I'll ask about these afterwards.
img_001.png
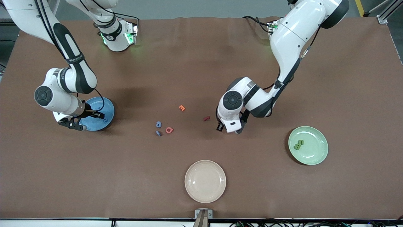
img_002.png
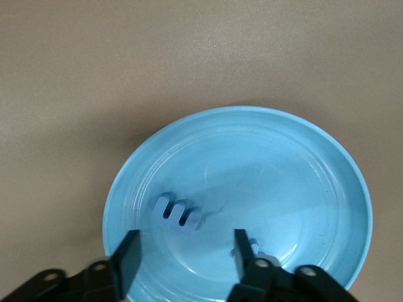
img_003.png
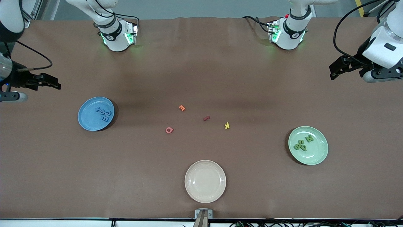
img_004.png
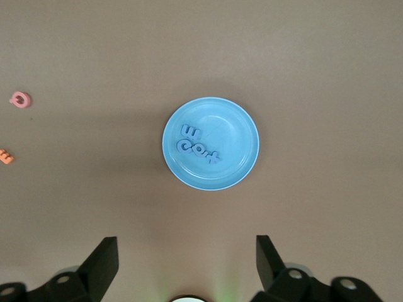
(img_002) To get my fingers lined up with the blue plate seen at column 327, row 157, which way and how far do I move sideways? 0.100 metres to the right
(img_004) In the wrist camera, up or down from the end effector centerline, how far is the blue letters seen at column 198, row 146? 0.030 metres up
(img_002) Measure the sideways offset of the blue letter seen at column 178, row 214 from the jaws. 0.008 metres to the left
